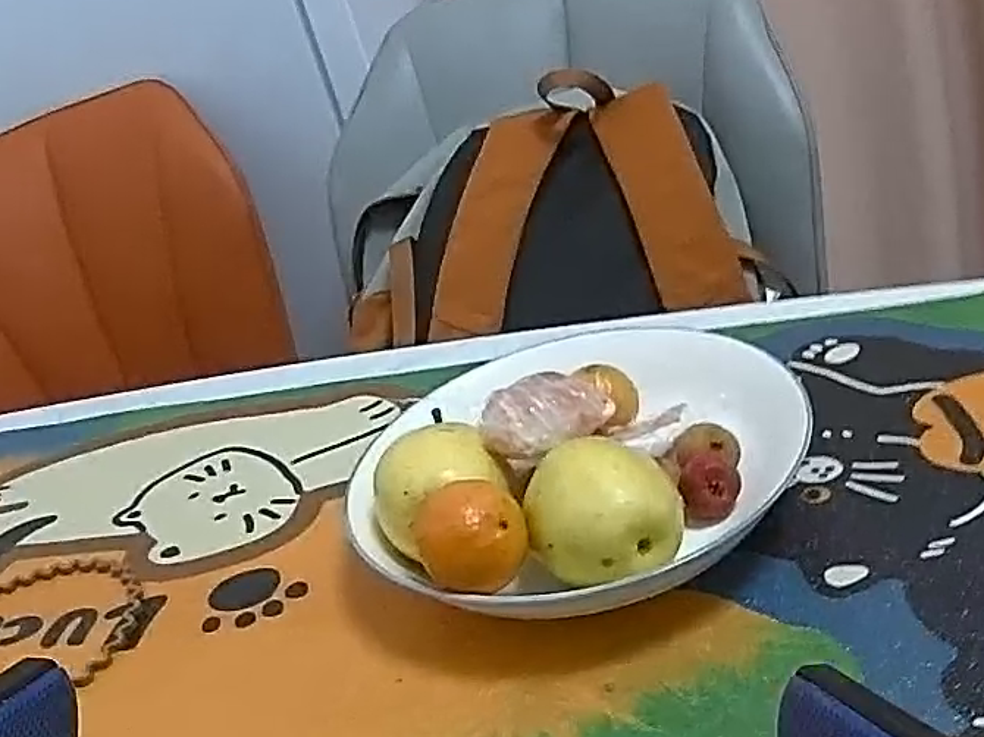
Is one of the pears too wide to fit between the fingers when they open to 3.7 cm?
yes
which way does the pears move in the image to get to the small brown fruit located at (611, 386), up or down?
up
